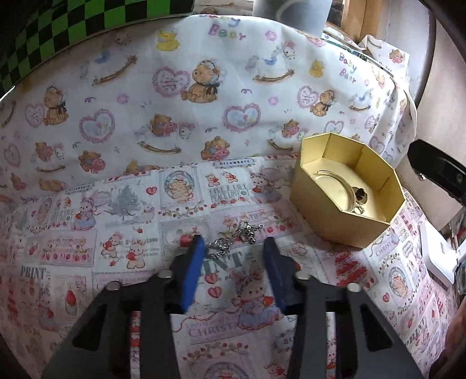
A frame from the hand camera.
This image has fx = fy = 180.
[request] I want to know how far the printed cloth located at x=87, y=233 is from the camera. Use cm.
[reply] Looking through the camera, the printed cloth located at x=87, y=233 is about 11.5 cm away.
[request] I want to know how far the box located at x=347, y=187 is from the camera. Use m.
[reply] From where the picture was taken, the box located at x=347, y=187 is about 0.174 m away.
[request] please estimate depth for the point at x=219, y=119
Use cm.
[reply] In camera coordinates, the point at x=219, y=119 has a depth of 15.0 cm.
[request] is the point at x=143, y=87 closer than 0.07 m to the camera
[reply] No
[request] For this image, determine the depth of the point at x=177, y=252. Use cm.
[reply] The distance between the lens and the point at x=177, y=252 is 12.2 cm.
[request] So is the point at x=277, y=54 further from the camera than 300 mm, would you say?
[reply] No
